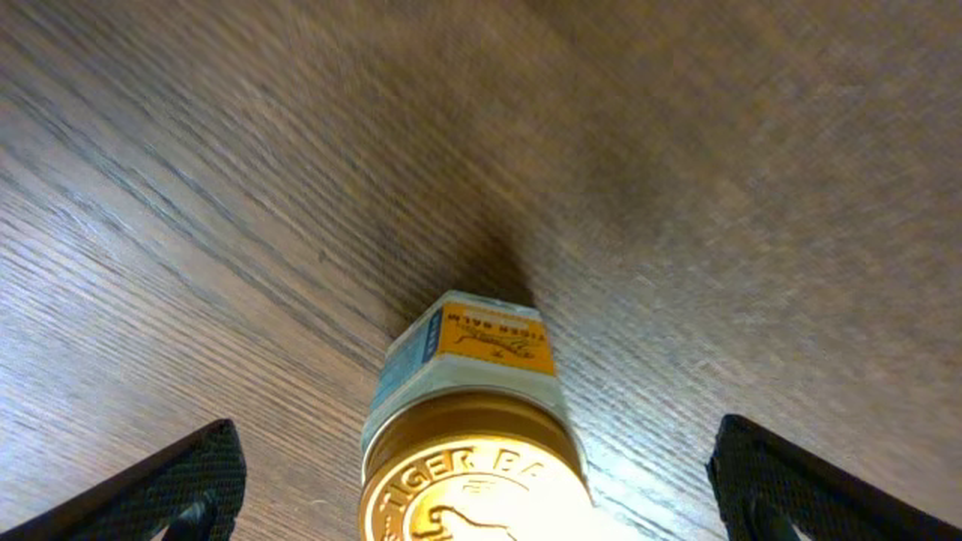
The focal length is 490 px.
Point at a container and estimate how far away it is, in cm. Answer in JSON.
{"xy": [472, 471], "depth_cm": 7.6}
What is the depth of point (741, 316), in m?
0.125
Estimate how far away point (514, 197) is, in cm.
11.3
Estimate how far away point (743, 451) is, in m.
0.085
